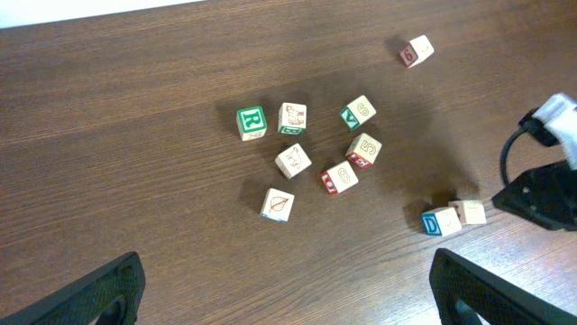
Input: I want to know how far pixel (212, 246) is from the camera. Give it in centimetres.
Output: 33.9 centimetres from the camera.
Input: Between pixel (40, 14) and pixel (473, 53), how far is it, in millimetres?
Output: Around 619 millimetres.
